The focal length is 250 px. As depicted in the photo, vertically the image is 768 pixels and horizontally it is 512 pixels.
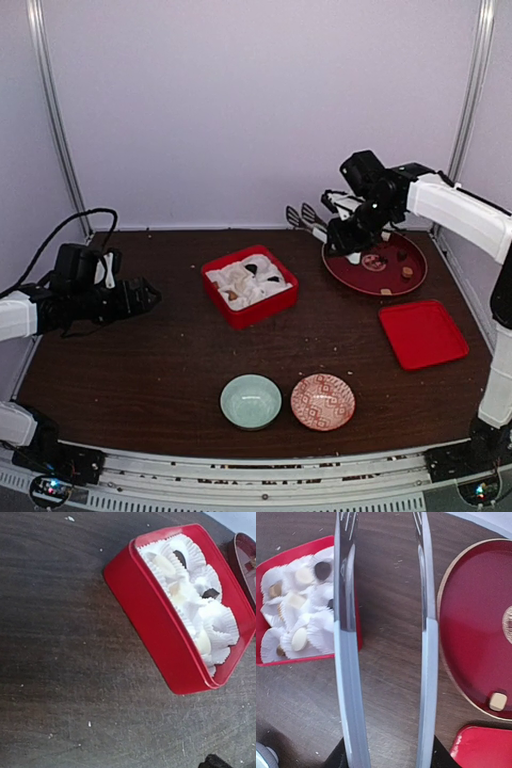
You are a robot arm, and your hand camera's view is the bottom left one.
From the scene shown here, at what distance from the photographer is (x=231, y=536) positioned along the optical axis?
58.2cm

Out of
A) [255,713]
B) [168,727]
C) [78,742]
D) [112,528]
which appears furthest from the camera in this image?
[255,713]

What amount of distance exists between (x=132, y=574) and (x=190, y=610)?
0.113 metres

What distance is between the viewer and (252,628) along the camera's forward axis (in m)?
0.360

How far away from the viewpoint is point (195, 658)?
0.248 m

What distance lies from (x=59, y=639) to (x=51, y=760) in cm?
11.1

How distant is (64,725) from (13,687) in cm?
5.5

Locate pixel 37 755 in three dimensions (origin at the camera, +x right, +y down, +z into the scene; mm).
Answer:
(-73, 96, 185)

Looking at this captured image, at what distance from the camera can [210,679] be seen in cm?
24.9

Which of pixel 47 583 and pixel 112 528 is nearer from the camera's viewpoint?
pixel 47 583

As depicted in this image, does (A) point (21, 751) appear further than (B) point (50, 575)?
No

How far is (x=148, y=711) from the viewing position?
26.5cm

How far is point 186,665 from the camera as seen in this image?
25.9 cm

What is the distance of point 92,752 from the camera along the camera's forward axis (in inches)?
8.43

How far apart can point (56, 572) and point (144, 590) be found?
3.61 inches

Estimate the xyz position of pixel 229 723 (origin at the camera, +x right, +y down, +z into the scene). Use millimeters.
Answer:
(157, 124, 349)

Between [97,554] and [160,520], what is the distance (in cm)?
17.3

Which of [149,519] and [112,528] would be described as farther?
[149,519]

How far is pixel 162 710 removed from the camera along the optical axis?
278 mm

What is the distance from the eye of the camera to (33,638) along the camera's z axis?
212mm

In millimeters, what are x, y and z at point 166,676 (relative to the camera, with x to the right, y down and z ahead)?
(45, 42, 286)

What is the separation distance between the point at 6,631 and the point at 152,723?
17.7cm

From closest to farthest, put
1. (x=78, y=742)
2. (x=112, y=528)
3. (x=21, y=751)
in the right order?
(x=21, y=751) < (x=78, y=742) < (x=112, y=528)
